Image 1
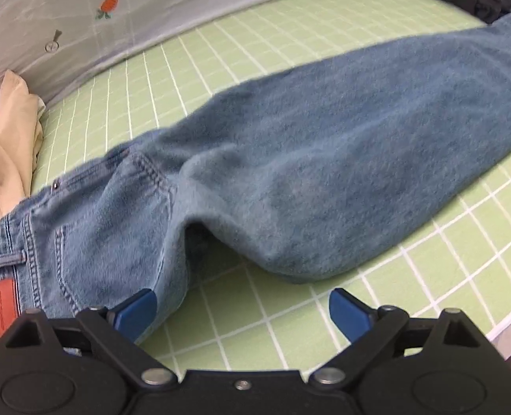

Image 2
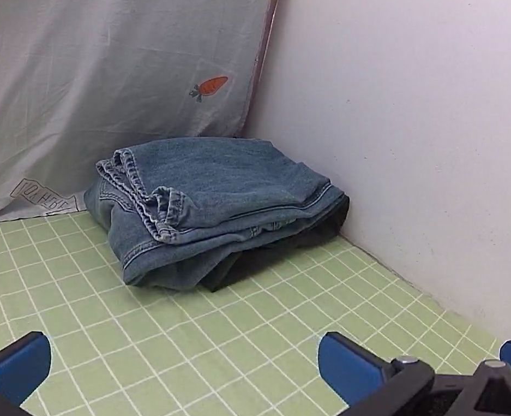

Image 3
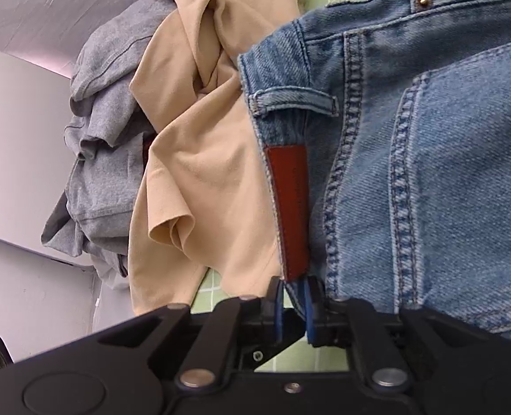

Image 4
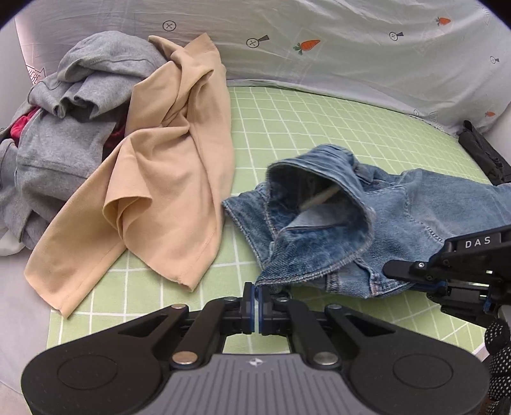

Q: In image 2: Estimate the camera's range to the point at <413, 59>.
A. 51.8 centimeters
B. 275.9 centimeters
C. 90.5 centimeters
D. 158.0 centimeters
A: A
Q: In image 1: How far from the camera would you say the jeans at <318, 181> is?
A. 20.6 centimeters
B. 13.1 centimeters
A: A
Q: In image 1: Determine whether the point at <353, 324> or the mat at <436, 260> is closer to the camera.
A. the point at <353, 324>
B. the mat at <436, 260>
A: A
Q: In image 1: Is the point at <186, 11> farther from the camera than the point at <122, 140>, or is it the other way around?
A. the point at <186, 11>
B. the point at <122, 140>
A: A
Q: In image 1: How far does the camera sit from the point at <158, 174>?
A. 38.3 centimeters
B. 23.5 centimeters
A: B
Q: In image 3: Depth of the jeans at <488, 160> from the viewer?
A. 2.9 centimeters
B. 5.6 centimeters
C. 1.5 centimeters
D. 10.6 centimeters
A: D
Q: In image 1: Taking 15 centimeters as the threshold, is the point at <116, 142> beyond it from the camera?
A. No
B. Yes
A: B
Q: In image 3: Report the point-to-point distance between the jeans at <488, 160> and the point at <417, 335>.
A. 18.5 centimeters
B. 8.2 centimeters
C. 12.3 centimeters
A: B
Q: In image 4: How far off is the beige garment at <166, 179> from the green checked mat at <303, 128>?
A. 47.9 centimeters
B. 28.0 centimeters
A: B
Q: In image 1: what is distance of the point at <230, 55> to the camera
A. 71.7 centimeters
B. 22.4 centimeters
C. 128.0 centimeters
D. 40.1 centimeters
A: D
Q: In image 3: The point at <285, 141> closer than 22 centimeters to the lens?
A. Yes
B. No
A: A
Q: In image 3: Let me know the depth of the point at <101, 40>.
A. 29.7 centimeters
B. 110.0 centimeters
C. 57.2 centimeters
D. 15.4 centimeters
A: A
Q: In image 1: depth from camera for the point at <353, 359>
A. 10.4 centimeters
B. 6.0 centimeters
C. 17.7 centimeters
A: B
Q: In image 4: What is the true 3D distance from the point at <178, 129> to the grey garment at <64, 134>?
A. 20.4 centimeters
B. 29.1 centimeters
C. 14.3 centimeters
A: C
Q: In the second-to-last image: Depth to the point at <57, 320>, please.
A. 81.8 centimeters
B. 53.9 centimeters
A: B
